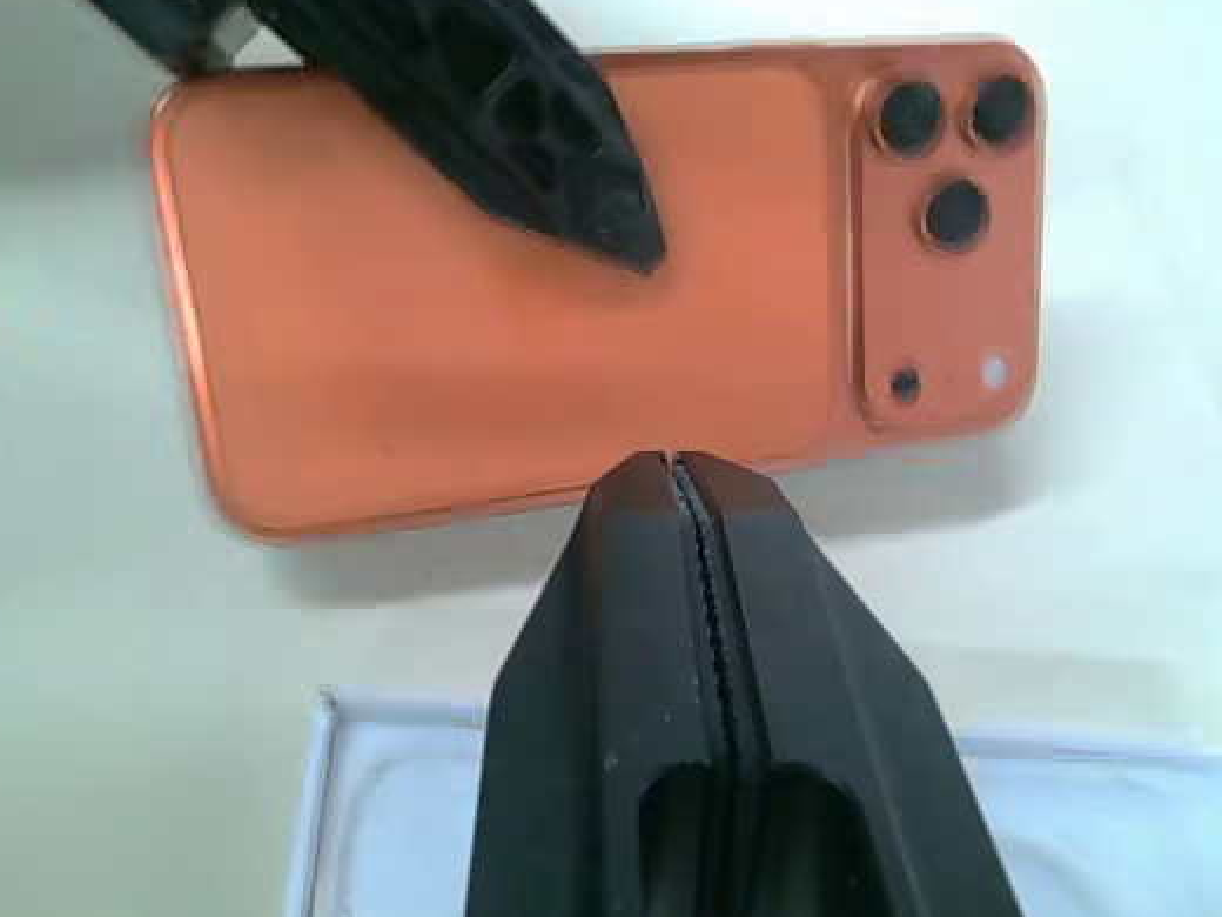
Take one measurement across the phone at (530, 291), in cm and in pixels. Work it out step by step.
Actual size ≈ 16.0 cm
Edges: (175, 309), (1036, 267)
Apparent size = √((1036 - 175)² + (309 - 267)²) = 862 px
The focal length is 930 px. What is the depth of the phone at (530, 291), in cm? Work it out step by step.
Depth = focal length · actual size / apparent size = 930 · 16.0 / 862 = 17.3 cm
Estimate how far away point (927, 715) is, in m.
0.064
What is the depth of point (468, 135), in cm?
14.2
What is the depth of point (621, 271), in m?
0.159
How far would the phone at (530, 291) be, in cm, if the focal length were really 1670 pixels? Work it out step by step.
Depth = focal length · actual size / apparent size = 1670 · 16.0 / 862 = 31.0 cm
